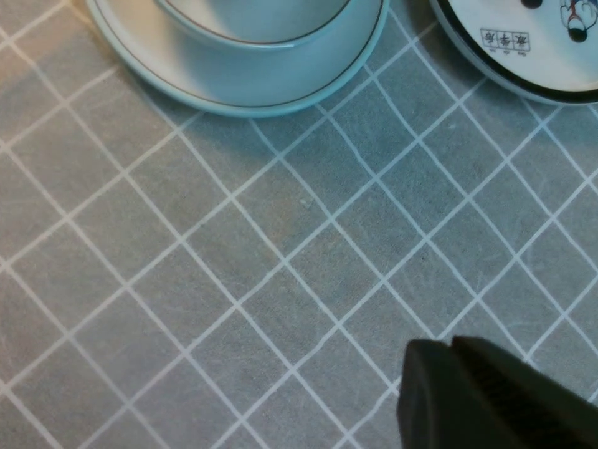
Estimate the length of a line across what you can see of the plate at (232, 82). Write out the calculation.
Real size ≈ 13.9 cm
Opposite edges: (123, 58), (365, 58)
Size in the image = 365 − 123 = 242 px
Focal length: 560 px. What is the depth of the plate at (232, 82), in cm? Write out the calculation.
Distance = focal length × real size ÷ size in the image = 560 × 13.9 ÷ 242 = 32.2 cm
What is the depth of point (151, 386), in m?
0.304
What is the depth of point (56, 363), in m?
0.295
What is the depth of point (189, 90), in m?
0.309
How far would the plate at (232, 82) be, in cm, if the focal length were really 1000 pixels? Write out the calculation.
Distance = focal length × real size ÷ size in the image = 1000 × 13.9 ÷ 242 = 57.4 cm
